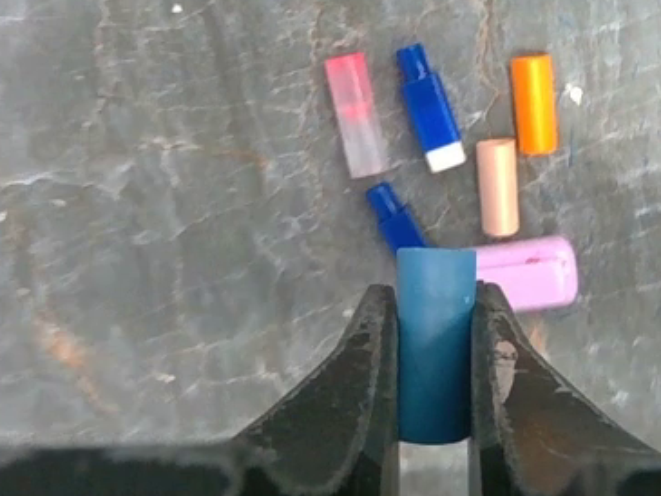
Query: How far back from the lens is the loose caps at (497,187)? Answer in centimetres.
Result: Roughly 24.5 centimetres
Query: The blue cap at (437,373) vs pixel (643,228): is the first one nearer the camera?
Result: Yep
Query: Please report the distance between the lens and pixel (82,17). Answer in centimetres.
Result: Roughly 26.3 centimetres
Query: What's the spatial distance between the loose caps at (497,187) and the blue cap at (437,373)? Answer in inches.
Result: Roughly 5.3 inches
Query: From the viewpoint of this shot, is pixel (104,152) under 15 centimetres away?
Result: Nope
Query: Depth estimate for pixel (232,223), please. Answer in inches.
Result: Roughly 10.8 inches
